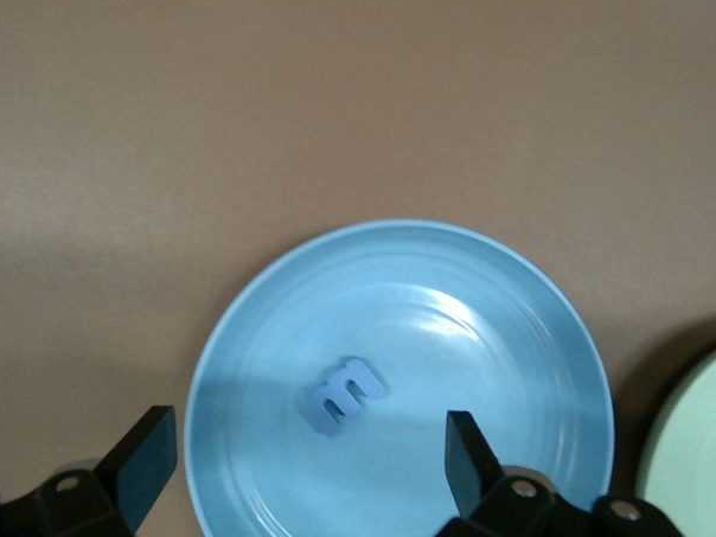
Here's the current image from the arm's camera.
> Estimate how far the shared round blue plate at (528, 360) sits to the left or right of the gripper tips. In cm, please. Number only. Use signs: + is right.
+10.3
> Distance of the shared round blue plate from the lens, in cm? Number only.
22.5
